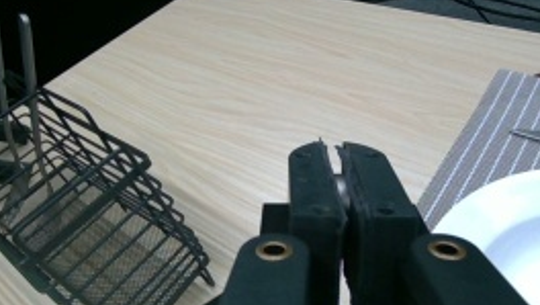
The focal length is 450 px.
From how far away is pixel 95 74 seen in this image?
1.939 feet

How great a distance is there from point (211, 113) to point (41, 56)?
87.3 centimetres

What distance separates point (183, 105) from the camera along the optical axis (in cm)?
49.9

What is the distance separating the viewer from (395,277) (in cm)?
7.8

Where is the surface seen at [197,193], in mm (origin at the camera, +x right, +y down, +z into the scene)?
(-64, 36, 399)

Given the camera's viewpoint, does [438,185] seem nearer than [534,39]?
Yes

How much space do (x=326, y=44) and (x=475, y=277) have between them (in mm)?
487

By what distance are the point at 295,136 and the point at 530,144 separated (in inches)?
7.95

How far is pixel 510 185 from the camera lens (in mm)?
288

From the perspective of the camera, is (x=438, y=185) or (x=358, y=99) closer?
(x=438, y=185)

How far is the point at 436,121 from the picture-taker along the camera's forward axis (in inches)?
15.53

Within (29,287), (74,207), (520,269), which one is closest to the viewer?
(520,269)

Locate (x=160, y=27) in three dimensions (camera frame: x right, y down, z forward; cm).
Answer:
(-15.7, -18.1, 65.0)

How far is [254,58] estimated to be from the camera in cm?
53.7

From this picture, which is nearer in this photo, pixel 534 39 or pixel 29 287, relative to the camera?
pixel 29 287

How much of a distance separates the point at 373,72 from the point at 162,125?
0.23 meters

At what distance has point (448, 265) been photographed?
66mm

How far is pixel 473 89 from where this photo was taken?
414mm

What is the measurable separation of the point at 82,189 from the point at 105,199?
0.21 meters

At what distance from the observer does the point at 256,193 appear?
383 millimetres

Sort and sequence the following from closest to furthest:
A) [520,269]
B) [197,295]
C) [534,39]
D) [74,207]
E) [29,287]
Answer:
[520,269] → [197,295] → [29,287] → [74,207] → [534,39]

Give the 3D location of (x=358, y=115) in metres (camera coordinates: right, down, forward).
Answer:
(0.086, -0.035, 0.424)

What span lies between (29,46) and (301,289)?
0.865 ft
